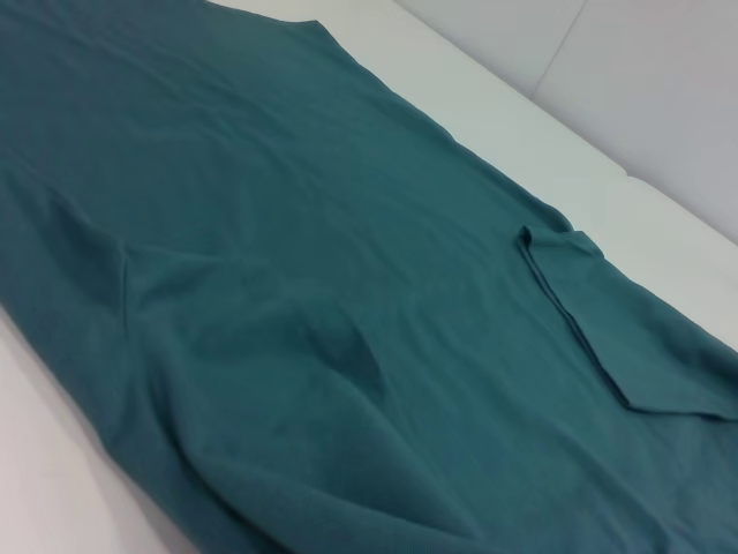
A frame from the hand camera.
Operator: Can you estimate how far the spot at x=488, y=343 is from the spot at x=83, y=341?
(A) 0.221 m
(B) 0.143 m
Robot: A
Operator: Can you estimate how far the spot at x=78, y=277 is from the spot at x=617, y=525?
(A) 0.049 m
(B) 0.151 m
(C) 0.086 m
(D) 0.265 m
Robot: D
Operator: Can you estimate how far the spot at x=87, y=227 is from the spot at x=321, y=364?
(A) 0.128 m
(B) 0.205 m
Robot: A
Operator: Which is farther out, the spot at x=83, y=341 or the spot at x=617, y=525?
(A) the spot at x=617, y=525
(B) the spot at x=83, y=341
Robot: A
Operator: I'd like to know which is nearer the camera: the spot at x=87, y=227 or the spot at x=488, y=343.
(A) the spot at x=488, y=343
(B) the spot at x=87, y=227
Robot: B
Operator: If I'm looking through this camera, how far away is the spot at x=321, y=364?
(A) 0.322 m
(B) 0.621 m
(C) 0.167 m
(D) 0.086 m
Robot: A
